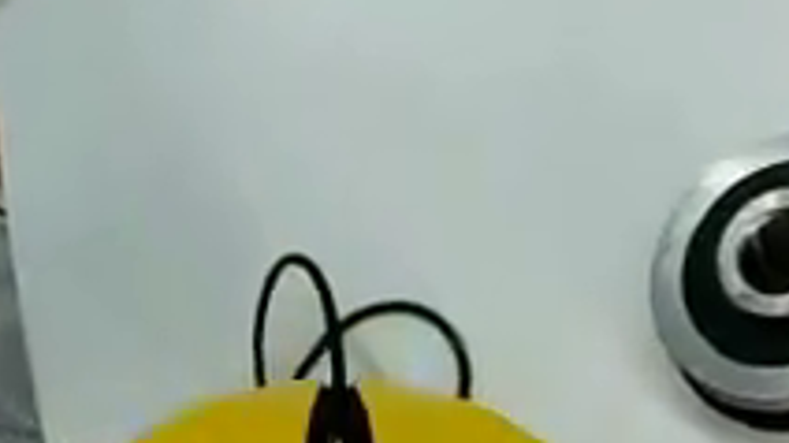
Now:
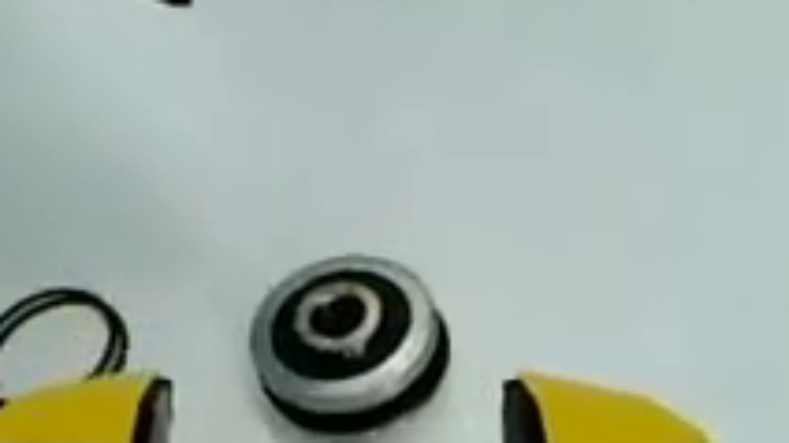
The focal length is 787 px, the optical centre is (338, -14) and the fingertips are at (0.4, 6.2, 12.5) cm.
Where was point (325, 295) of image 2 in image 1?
[753, 220]
